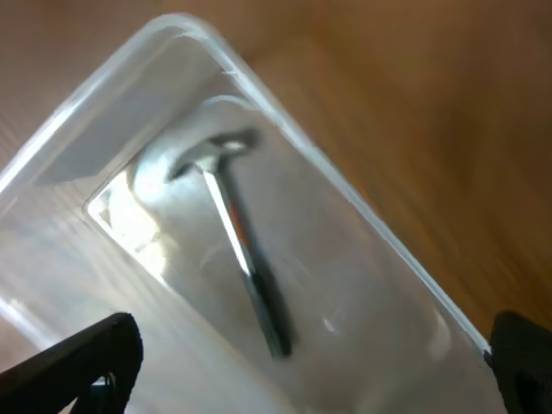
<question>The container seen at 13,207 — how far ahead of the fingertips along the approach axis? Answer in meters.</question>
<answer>approximately 0.199 m</answer>
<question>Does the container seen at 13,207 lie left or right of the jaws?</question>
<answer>left</answer>
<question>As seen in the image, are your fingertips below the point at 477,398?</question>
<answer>no</answer>
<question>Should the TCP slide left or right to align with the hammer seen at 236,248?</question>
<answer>left</answer>
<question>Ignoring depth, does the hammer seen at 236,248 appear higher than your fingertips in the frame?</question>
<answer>yes</answer>
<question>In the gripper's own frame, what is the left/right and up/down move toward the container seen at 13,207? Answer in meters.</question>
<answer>0.241 m left and 0.055 m down</answer>
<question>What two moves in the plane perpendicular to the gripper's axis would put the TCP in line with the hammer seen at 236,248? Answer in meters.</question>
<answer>0.060 m left and 0.088 m down</answer>
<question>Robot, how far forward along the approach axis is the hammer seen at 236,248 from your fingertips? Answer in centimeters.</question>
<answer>approximately 19.0 cm</answer>
